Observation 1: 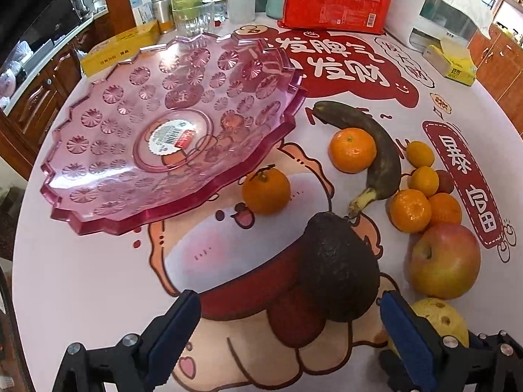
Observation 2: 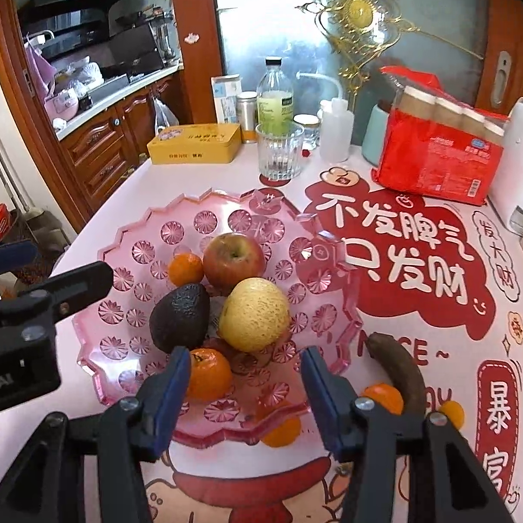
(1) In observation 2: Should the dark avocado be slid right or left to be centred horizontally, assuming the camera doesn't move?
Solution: Right
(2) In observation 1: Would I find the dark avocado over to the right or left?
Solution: Right
